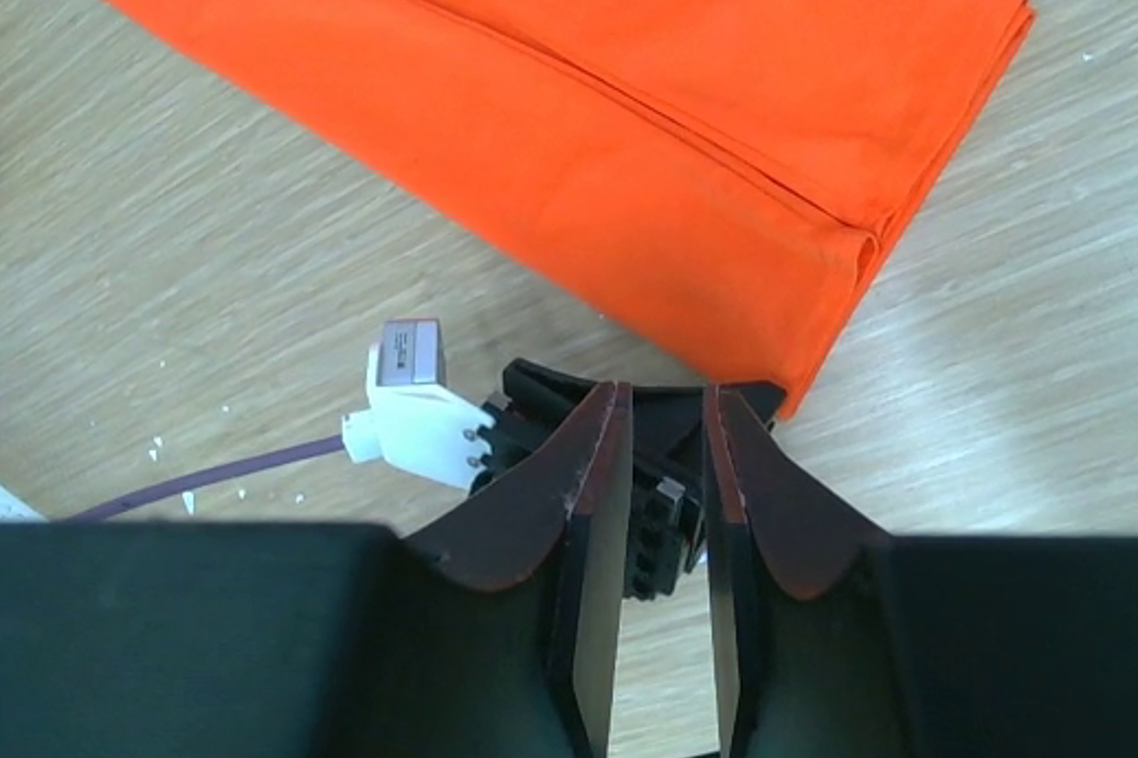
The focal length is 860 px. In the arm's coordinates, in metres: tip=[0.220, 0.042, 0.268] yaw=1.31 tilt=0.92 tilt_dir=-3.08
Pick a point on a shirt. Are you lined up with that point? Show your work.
Shirt: pixel (587, 16)
Spot straight below the gripper: (892, 329)
Offset right in the picture ~ -0.148 m
Offset up in the picture ~ 0.152 m
Picture right, in the arm's axes = (cos(yaw), sin(yaw)) = (cos(1.31), sin(1.31)) = (0.258, 0.966)
Picture up, in the arm's axes = (-sin(yaw), cos(yaw)) = (-0.966, 0.258)
Move = offset right * picture right + offset up * picture up = -0.148 * (0.258, 0.966) + 0.152 * (-0.966, 0.258) = (-0.185, -0.104) m
New position = tip + move = (0.220, 0.042) + (-0.185, -0.104) = (0.035, -0.062) m
Distance to move = sqrt((-0.185)**2 + (-0.104)**2) = 0.212 m
Lined up (within 0.02 m)? 0.212 >= 0.02, so no
